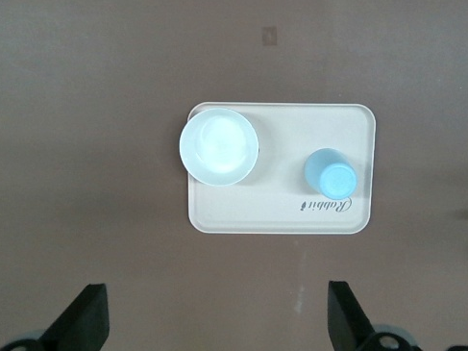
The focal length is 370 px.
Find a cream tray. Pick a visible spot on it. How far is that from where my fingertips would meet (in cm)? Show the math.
Where the fingertips would meet: at (219, 289), depth ≈ 16.4 cm
Cream tray: at (356, 212), depth ≈ 63.3 cm
Forward = object depth - fingertip depth = 63.3 - 16.4 = 46.9 cm
Right of the fingertips ≈ 20.2 cm
Down from the fingertips ≈ 4.6 cm
Total distance = √(forward² + right² + down²) = √(46.9² + 20.2² + 4.6²) = 51.3 cm
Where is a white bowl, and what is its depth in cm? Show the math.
Position in the image: (218, 147)
Edges: (180, 147), (258, 147)
Size in the image = 258 - 180 = 78 px
Actual size ≈ 11.9 cm
Depth = focal length · actual size / size in the image = 370 · 11.9 / 78 = 56.4 cm
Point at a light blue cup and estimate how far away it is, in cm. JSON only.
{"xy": [330, 174], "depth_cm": 53.9}
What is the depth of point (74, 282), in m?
0.647
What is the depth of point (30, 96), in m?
0.602
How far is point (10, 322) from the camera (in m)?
0.656
